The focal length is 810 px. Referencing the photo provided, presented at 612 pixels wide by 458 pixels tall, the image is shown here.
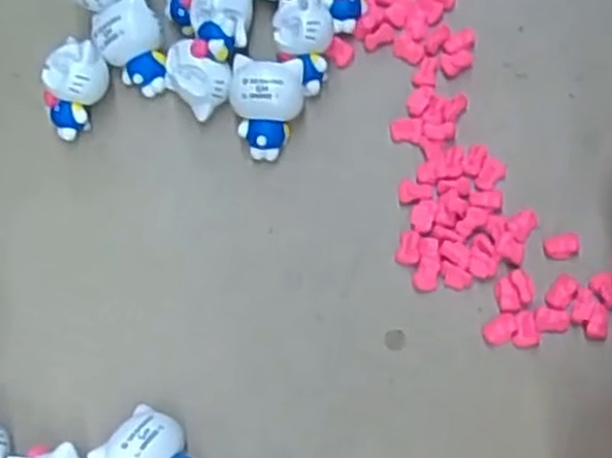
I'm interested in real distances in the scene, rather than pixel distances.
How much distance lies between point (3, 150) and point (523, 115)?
0.636ft

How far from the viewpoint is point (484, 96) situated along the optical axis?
0.30m

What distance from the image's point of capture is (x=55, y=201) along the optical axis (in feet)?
1.01

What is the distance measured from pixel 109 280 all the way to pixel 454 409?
0.13 metres

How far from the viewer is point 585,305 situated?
0.26 meters

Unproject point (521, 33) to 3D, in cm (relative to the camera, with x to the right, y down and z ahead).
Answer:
(8.1, -7.4, 30.2)

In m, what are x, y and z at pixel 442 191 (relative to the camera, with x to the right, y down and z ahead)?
(0.049, -0.013, 0.285)

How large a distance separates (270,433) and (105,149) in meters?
0.12

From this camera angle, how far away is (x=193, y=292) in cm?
29.0

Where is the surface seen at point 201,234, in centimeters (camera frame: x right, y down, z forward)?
(-3.7, 0.2, 29.5)

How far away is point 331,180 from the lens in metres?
0.30

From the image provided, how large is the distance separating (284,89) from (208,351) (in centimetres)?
9.5

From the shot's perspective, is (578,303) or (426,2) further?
(426,2)

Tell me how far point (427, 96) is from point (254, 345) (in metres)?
0.11

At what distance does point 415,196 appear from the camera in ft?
0.94

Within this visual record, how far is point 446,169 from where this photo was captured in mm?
285

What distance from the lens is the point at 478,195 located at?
0.28 metres

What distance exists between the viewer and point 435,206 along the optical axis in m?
0.28

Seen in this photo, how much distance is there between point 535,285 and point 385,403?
2.60 inches

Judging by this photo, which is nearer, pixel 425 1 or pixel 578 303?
pixel 578 303
